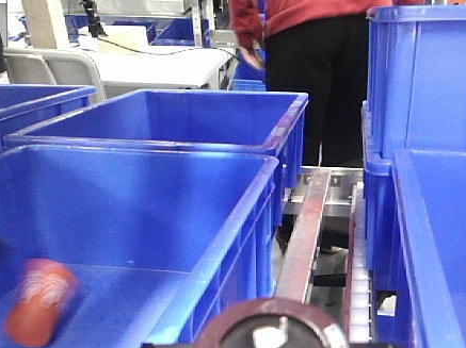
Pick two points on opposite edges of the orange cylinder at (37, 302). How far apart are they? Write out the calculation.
Physical span ≈ 4.5 cm
Edge pixels: (18, 296), (62, 311)
Span in pixels = √((62 - 18)² + (311 - 296)²) = 46 px
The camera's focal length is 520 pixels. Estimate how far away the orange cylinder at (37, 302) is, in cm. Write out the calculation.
Depth = focal length × physical span / span in pixels = 520 × 4.5 / 46 = 50.9 cm
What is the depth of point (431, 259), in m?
0.33
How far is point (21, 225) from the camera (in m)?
0.62
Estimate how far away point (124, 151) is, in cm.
60.7
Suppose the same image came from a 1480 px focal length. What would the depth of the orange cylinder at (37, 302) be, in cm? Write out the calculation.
Depth = focal length × physical span / span in pixels = 1480 × 4.5 / 46 = 144.8 cm
